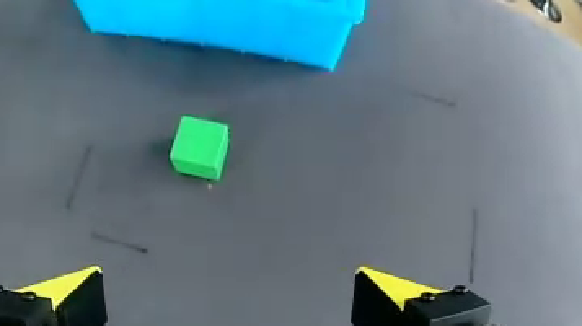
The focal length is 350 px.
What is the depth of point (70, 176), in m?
0.235
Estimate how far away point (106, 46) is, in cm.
27.6
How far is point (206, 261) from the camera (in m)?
0.216
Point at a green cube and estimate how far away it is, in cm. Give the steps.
Pixel: (198, 147)
Endpoints: (192, 176), (206, 119)
Size in the image = sqrt((206 - 192)^2 + (176 - 119)^2) = 59 px
Real size ≈ 3.8 cm
Depth = focal length * real size / size in the image = 350 * 3.8 / 59 = 22.5 cm
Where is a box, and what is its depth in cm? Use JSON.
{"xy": [212, 20], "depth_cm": 23.7}
